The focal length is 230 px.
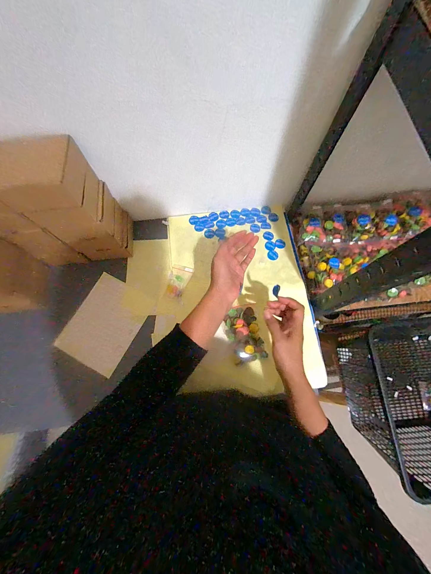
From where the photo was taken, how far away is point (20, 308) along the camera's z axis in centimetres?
52.9

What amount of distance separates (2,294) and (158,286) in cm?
32.1

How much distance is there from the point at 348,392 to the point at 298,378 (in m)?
0.65

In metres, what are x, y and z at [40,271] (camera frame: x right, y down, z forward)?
(-0.397, -0.035, 0.523)

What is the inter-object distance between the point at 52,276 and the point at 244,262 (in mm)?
453

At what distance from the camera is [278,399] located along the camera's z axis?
0.41 m

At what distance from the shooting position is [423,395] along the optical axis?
2.706 feet

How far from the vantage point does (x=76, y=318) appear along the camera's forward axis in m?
0.54

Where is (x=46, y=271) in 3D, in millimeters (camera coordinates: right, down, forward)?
(-391, -35, 533)

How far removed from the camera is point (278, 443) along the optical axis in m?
0.38

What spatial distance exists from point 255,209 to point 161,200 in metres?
0.25

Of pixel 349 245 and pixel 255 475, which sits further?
pixel 349 245

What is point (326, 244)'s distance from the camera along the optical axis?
59.0cm

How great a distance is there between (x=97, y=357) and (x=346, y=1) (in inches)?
27.54

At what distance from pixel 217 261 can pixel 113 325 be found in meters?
0.31

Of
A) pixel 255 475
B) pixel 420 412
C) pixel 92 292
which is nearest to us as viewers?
pixel 255 475

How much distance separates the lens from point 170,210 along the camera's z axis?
61.5 centimetres

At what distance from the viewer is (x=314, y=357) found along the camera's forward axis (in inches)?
21.08

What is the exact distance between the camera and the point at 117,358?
1.728ft

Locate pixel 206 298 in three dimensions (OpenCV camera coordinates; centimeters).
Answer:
(-1.6, 2.2, 41.3)

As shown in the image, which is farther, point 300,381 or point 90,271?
point 90,271

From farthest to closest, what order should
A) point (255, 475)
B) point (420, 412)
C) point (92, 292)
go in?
point (420, 412)
point (92, 292)
point (255, 475)

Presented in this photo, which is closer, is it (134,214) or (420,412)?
(134,214)
